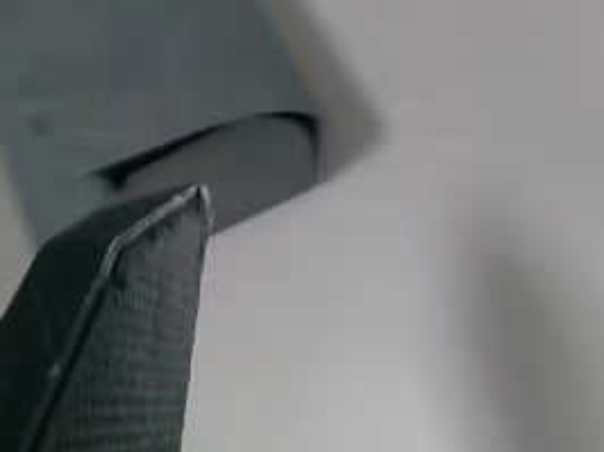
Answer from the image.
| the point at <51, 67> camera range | 18.3 cm |
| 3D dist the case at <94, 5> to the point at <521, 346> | 11.1 cm |
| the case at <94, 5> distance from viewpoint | 18.9 cm |
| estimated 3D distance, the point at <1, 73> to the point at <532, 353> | 11.8 cm |
